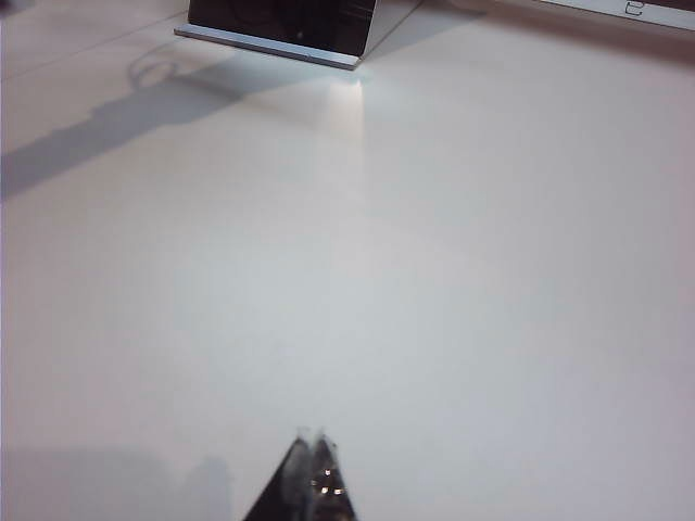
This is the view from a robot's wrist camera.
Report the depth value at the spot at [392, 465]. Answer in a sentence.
The spot at [392, 465] sits 0.187 m from the camera.
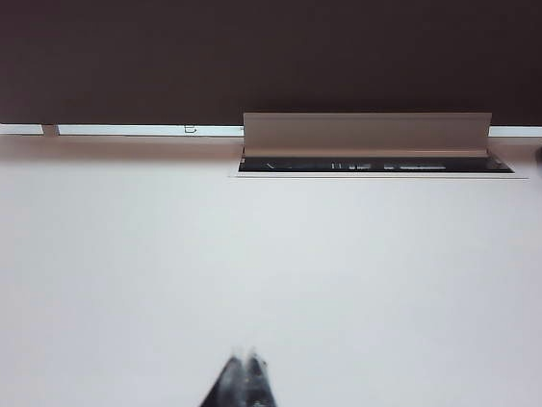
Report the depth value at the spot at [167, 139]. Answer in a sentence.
The spot at [167, 139] sits 0.713 m from the camera.
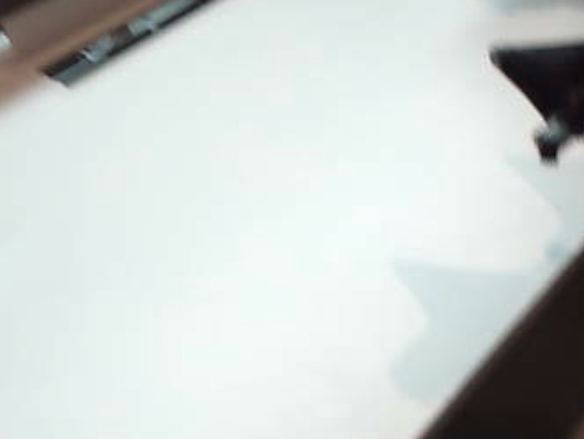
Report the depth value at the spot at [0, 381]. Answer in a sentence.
The spot at [0, 381] sits 0.579 m from the camera.
